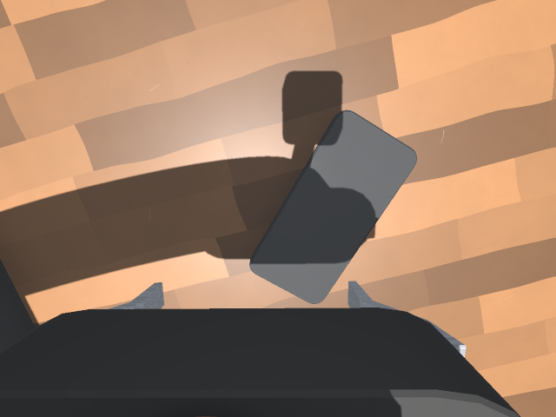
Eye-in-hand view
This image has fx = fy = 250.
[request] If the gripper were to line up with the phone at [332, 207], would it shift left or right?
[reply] Right.
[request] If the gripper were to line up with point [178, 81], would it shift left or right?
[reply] Left.
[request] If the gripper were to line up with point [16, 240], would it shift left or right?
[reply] Left.
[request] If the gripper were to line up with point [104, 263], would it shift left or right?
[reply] Left.
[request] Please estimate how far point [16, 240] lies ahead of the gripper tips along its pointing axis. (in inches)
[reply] Roughly 2.9 inches.
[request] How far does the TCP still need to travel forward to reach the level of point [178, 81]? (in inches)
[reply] Roughly 2.8 inches.
